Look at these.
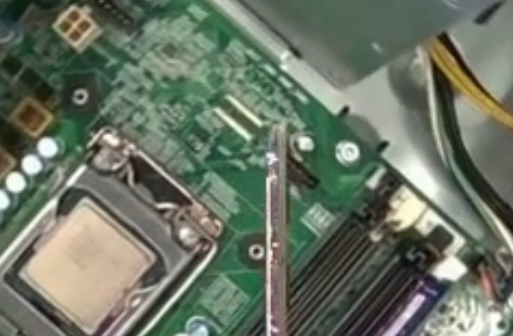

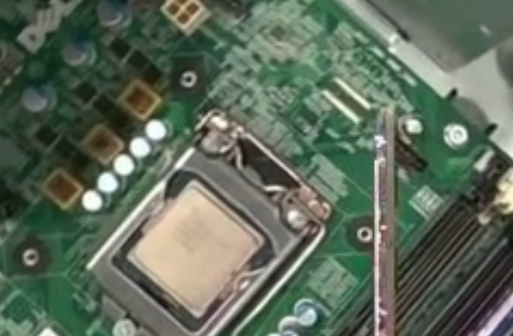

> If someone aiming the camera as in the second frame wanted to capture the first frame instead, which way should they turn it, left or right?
right
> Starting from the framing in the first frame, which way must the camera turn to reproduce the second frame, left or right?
left
